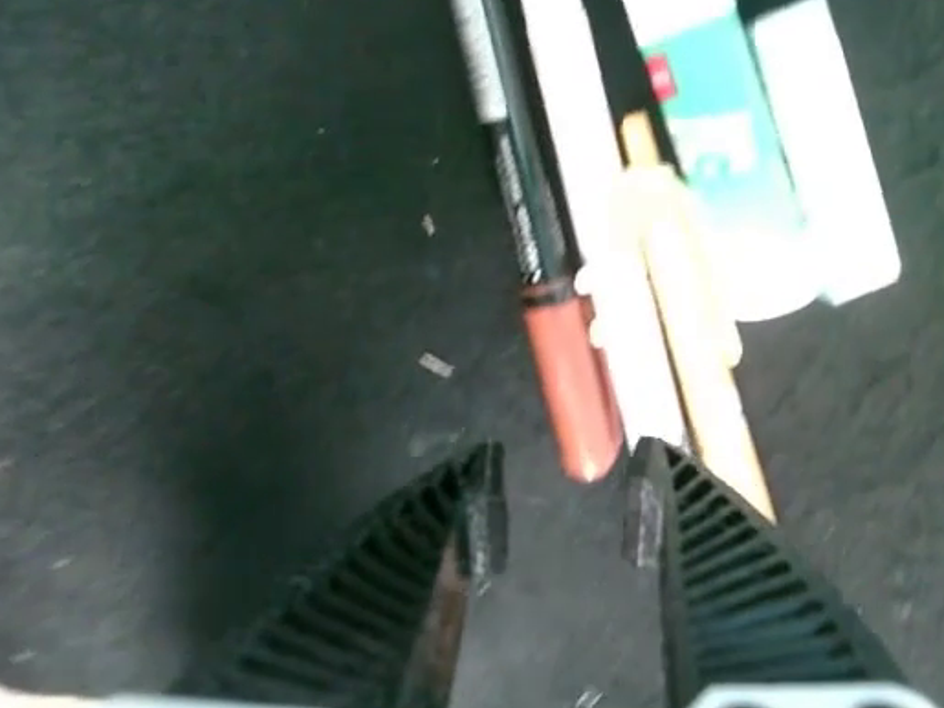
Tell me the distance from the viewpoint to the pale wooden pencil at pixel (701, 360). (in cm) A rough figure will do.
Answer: Approximately 18cm
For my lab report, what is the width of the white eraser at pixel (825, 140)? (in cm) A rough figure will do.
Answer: Approximately 2cm
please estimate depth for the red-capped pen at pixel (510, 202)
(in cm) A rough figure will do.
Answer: Approximately 17cm
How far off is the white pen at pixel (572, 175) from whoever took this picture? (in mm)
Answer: Approximately 173mm
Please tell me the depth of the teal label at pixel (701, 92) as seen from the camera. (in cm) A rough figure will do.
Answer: Approximately 17cm
